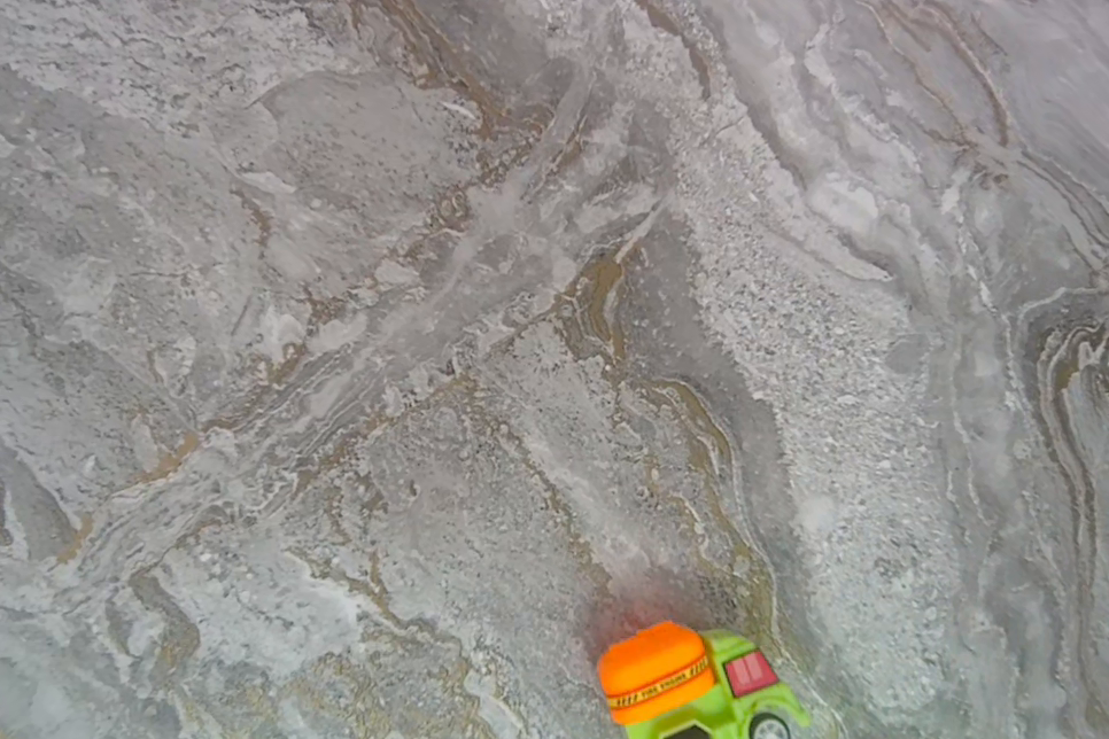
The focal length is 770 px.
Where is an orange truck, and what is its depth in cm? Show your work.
Position in the image: (693, 690)
Endpoints: (628, 736), (768, 665)
Apparent span = √((768 − 628)² + (736 − 665)²) = 157 px
Physical span ≈ 4.1 cm
Depth = focal length × physical span ÷ apparent span = 770 × 4.1 ÷ 157 = 20.1 cm
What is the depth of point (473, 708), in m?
0.218
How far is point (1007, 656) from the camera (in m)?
0.244
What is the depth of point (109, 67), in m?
0.217
